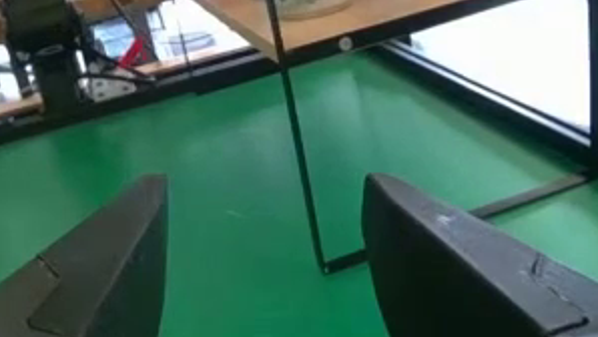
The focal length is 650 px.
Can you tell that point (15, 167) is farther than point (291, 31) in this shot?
Yes

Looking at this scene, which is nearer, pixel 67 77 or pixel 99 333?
pixel 99 333

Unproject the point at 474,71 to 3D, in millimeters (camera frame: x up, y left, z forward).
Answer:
(103, -181, 700)

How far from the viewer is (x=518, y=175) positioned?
0.50 metres

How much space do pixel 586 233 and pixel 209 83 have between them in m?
0.51

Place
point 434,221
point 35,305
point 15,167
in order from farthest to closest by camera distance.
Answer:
point 15,167 > point 434,221 > point 35,305

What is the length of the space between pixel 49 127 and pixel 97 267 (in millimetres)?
763

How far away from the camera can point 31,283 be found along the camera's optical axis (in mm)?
67

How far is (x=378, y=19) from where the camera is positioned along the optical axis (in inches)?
14.83

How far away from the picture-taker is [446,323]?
8.2 centimetres

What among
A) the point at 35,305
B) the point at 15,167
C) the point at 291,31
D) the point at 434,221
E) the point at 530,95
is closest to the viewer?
the point at 35,305

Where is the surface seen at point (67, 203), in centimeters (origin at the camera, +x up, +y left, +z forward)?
(-3.3, 21.9, 59.9)

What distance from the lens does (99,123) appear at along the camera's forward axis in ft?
2.59

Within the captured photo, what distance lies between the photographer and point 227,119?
0.72 m

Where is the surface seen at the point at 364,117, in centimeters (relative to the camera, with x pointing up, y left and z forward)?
(5.2, -6.2, 65.4)

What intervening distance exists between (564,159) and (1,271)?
443mm

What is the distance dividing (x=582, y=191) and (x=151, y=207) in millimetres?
432

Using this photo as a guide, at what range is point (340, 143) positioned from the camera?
610 mm

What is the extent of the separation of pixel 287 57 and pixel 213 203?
22.3 centimetres

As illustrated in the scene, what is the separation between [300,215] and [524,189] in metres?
0.16

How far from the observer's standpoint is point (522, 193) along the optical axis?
477mm

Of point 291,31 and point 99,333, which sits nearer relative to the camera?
point 99,333

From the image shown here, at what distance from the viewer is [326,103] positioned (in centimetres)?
70.7
